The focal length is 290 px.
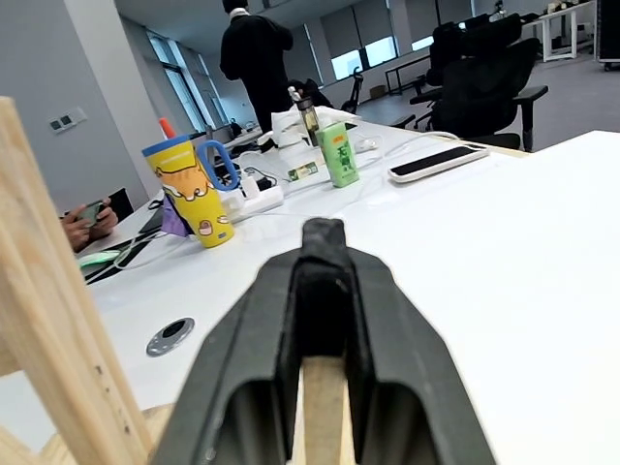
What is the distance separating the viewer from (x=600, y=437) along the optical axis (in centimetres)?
14.0

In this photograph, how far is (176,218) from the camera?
685mm

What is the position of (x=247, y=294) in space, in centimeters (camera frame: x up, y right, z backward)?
(-1.2, -1.6, -7.1)

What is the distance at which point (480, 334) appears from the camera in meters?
0.214

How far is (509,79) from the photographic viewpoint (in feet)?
4.900

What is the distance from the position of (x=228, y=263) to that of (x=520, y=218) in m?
0.412

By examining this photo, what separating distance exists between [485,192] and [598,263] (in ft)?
0.609

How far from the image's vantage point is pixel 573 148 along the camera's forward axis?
0.408 metres

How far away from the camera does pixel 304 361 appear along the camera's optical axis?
79 mm

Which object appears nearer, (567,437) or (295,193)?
(567,437)

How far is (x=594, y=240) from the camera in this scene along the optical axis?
0.252m

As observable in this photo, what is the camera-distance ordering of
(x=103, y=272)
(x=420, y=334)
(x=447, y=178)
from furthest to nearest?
(x=103, y=272) → (x=447, y=178) → (x=420, y=334)

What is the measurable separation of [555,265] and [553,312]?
55 mm

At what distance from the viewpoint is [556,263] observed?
0.809 ft

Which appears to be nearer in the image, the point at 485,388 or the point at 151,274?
the point at 485,388

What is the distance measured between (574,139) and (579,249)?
11.31 inches

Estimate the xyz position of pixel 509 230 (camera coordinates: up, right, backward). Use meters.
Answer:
(0.017, 0.202, -0.306)

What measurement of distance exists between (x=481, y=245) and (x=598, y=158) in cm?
22.3

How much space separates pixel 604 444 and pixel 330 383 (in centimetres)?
15.7

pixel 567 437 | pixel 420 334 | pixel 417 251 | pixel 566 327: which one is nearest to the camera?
pixel 420 334

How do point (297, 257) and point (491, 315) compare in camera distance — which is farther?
point (491, 315)

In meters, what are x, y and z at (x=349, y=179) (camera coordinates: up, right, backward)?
(0.145, 0.075, -0.634)

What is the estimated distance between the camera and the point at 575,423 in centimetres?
14.9
